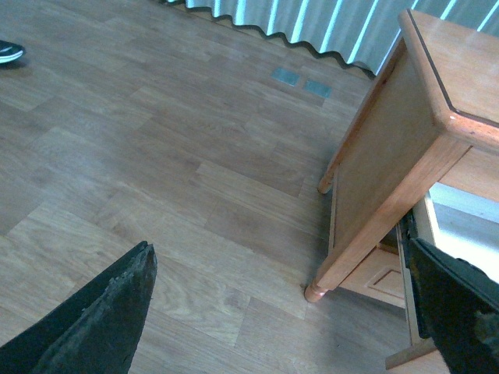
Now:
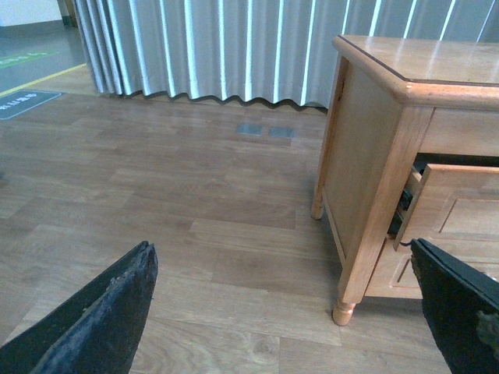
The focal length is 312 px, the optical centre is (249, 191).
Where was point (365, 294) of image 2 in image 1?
[339, 285]
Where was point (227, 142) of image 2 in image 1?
[258, 85]
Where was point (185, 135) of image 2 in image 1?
[217, 65]
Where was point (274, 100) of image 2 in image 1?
[321, 50]
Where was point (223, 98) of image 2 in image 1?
[268, 33]
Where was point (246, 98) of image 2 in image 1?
[292, 39]
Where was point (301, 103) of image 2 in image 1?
[348, 60]
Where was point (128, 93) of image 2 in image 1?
[170, 1]
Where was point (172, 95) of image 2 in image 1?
[216, 15]
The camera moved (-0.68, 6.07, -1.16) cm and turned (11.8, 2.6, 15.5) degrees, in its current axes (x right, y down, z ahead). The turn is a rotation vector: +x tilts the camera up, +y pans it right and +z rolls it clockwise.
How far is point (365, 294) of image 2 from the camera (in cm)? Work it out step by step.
Same point in image 1: (339, 285)
Lens distortion: small
With the camera's turn undone = (339, 285) rotated by (-11.8, -2.6, -15.5) degrees = (363, 329)
Disparity in y = 329 − 294 = 35 px
Pixels from centre = 329 − 191 = 138 px
Depth = (focal length × move down − pixels from centre × move ahead) ÷ disparity = (312 × 6.07 − 138 × (-1.16)) ÷ 35 = (1893.84 − (-160.08)) ÷ 35 = 2053.92 ÷ 35 = 58.7 cm
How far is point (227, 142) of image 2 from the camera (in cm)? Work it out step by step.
Same point in image 1: (258, 85)
Lens distortion: small
With the camera's turn undone = (258, 85) rotated by (-11.8, -2.6, -15.5) degrees = (225, 155)
Disparity in y = 155 − 142 = 13 px
Pixels from centre = 155 − 191 = -36 px
Depth = (focal length × move down − pixels from centre × move ahead) ÷ disparity = (312 × 6.07 − (-36) × (-1.16)) ÷ 13 = (1893.84 − 41.76) ÷ 13 = 1852.08 ÷ 13 = 142.5 cm
